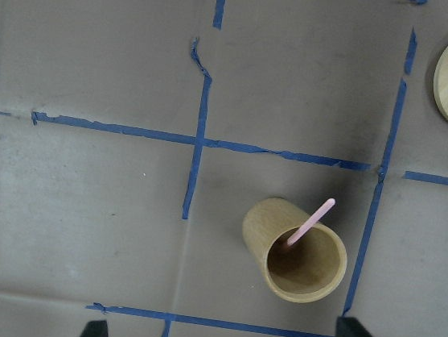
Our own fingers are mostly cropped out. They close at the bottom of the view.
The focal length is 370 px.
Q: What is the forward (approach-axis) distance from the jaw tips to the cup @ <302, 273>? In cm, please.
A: Roughly 25.3 cm.
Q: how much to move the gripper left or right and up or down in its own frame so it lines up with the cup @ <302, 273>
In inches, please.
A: Move the gripper 4.3 in right and 2.2 in down.
